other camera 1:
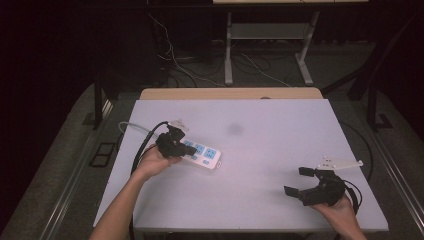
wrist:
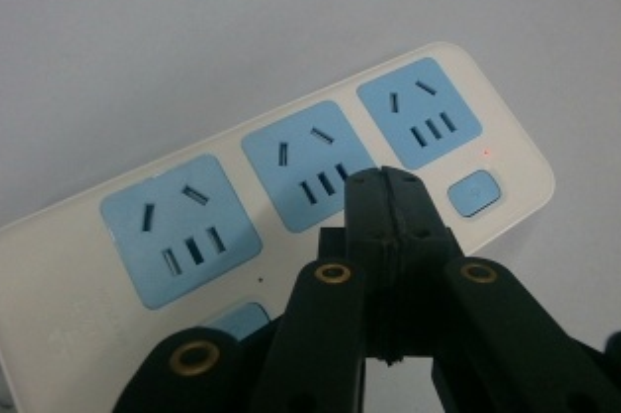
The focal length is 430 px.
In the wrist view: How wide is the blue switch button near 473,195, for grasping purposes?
0.5 inches
